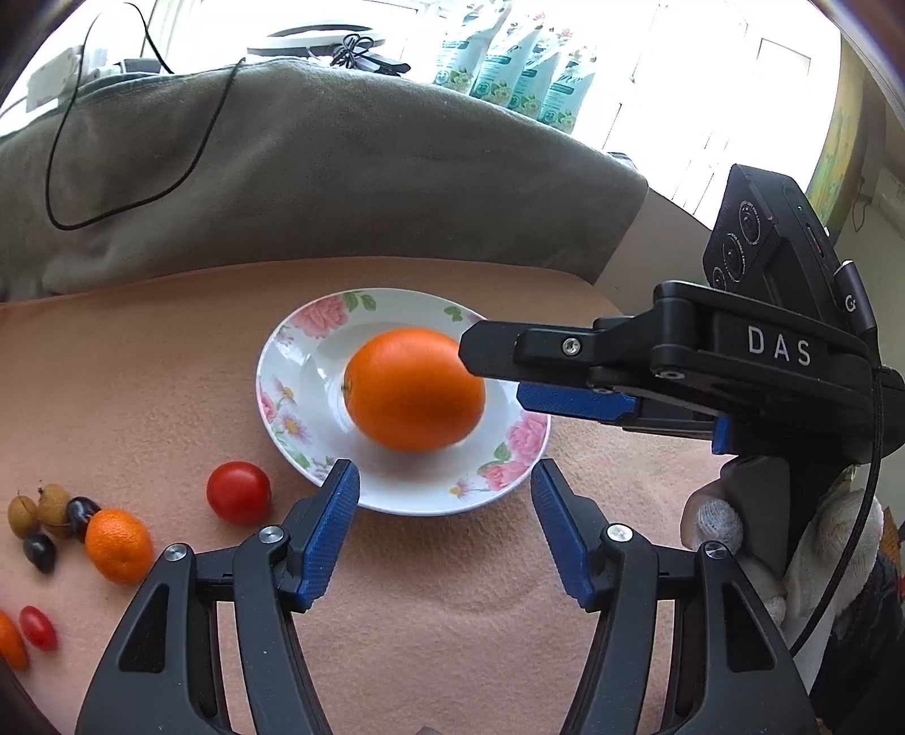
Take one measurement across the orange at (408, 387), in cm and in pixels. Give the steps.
True span ≈ 6.2 cm
Opposite edges: (375, 337), (447, 445)
Apparent span = √((447 - 375)² + (445 - 337)²) = 130 px
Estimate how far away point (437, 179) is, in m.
0.277
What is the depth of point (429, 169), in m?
0.267
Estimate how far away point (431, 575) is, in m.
0.148
